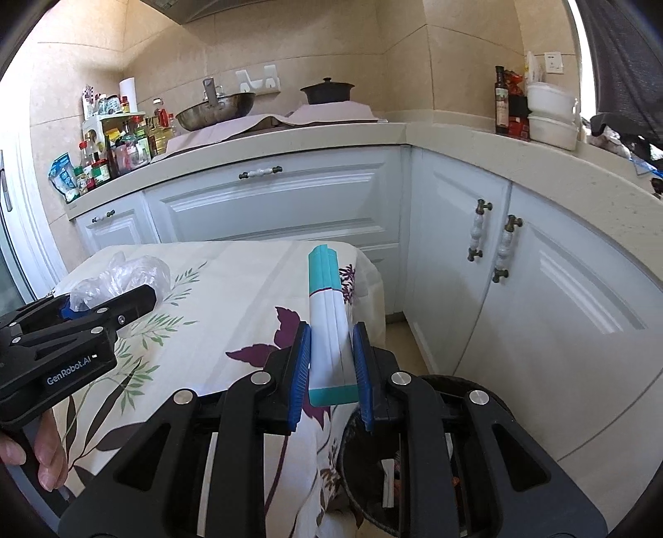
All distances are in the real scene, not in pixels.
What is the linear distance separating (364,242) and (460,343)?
42.2cm

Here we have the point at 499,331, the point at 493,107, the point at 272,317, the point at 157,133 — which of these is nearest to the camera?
the point at 272,317

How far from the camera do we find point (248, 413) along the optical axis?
6.1 cm

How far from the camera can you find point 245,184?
64.8cm

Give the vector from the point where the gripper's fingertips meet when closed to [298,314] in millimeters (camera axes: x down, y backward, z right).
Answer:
(15, -144, -38)

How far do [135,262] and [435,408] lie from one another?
0.653ft

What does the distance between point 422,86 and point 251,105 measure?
612 mm

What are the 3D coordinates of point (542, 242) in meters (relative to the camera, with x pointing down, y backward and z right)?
(-0.033, -0.264, 0.289)

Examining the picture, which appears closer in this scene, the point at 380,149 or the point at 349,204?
the point at 380,149

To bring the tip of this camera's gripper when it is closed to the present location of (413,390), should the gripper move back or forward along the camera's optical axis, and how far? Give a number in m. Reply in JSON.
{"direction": "back", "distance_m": 0.059}

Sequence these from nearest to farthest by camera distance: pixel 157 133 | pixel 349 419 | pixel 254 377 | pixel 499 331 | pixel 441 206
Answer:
pixel 254 377 < pixel 349 419 < pixel 499 331 < pixel 441 206 < pixel 157 133

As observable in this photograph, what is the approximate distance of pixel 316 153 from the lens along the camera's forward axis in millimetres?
628

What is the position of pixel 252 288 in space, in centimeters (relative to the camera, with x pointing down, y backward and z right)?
(2.8, -32.1, -10.4)

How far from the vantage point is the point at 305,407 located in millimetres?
177

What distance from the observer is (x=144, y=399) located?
0.175 meters

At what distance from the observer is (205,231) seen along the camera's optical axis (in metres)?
0.700

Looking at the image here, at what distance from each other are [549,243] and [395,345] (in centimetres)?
74.1

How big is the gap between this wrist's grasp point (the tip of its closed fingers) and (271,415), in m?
0.067

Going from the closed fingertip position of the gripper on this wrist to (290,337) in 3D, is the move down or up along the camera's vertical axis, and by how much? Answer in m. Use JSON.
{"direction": "down", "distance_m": 0.033}

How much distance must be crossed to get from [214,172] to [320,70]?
2.487 ft

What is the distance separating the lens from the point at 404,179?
27.31 inches

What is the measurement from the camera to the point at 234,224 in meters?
0.700

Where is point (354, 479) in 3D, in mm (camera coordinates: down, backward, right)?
(285, -254, 29)

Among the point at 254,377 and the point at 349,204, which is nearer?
the point at 254,377

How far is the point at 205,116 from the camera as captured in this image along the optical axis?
679mm

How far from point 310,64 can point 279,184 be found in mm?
737

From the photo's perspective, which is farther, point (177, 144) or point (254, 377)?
point (177, 144)
